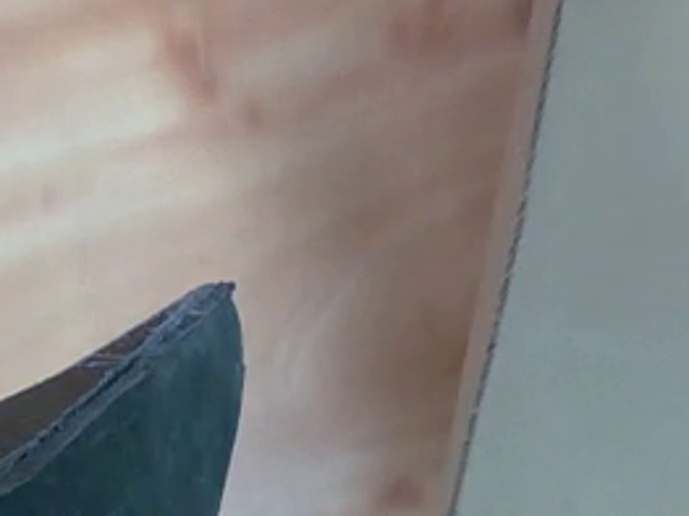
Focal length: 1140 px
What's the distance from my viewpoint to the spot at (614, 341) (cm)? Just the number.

28.5

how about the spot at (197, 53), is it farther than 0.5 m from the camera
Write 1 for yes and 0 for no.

0

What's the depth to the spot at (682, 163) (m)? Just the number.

0.288

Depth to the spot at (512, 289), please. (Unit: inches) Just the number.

10.7

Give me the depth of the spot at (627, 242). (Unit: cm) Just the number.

28.4

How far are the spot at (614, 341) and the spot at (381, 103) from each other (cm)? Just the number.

15.8

